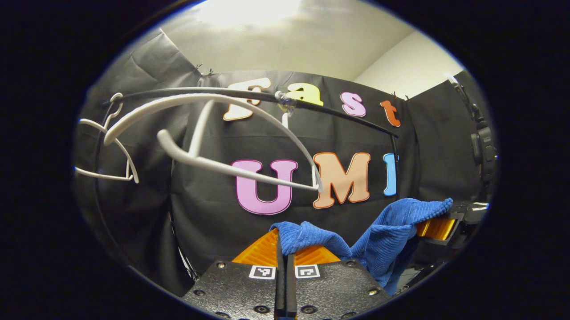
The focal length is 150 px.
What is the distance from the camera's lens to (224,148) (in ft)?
2.05

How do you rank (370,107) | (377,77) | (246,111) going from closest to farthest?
1. (246,111)
2. (370,107)
3. (377,77)

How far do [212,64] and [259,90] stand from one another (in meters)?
1.71

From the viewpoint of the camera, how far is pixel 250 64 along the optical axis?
158.6 cm

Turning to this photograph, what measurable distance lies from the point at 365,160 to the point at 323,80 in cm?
63.9

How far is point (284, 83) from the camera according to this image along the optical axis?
74.3 cm

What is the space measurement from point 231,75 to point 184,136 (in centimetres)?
58.1

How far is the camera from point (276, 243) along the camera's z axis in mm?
105

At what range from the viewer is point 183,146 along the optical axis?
0.56m

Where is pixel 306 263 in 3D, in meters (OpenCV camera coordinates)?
(0.016, 0.082, 0.075)

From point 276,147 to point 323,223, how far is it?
1.489 ft

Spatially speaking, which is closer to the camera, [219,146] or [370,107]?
[219,146]

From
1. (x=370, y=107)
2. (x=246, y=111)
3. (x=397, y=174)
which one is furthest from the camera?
(x=370, y=107)

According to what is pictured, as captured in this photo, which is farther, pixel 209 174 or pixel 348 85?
pixel 348 85

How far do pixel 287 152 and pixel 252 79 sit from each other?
0.60m

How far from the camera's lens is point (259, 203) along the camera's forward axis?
0.59 m

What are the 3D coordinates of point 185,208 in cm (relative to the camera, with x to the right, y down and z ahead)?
(-45.6, 24.6, 50.9)

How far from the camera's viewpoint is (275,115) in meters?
0.67

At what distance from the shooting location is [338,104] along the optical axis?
0.74 m

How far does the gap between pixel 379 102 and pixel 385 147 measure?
1.429ft

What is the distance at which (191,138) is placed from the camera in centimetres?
58.3

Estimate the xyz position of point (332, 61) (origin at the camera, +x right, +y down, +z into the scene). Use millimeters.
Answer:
(709, -1667, 1475)

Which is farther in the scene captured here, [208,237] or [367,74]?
[367,74]
